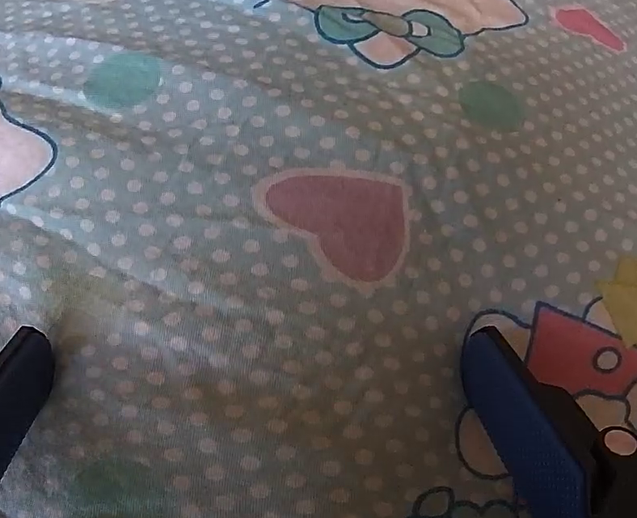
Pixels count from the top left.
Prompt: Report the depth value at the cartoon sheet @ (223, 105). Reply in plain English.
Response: I'd estimate 127 mm.

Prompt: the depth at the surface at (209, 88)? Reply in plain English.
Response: Somewhere near 129 mm.

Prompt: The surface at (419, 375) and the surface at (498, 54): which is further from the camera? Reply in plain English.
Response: The surface at (498, 54) lies farther out.

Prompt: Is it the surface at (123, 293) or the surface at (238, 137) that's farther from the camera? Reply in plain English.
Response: That's the surface at (238, 137).

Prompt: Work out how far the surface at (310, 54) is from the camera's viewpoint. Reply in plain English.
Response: Close to 138 mm.

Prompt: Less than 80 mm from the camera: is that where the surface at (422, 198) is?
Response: No

